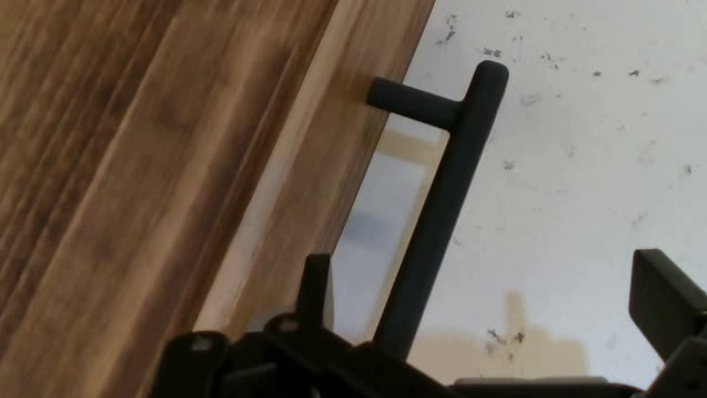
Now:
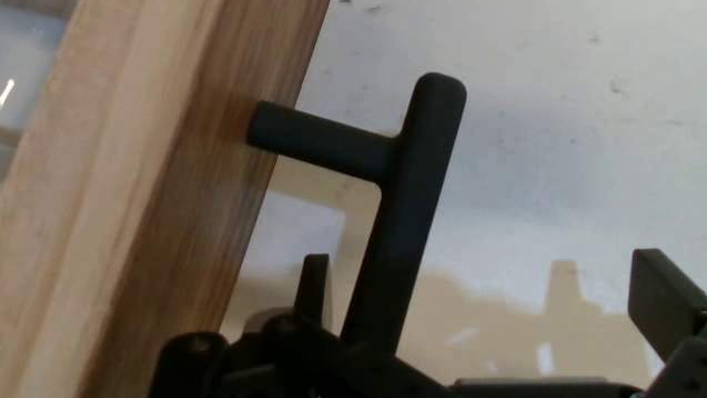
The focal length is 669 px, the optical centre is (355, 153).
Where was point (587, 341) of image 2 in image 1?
out of view
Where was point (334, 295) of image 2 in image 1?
hidden
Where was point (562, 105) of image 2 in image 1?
out of view
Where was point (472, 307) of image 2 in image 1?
out of view
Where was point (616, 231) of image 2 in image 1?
out of view
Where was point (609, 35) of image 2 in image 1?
out of view
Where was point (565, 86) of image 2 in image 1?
out of view
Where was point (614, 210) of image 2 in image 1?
out of view
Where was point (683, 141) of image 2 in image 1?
out of view
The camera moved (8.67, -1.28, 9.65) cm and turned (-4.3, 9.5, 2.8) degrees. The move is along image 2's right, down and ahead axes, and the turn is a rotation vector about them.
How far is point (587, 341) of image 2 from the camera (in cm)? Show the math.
Match in image 1: out of view, so can't triangulate
Depth ≈ 23.5 cm
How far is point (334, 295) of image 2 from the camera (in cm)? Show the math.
Match in image 1: hidden, so can't triangulate
Depth ≈ 24.2 cm
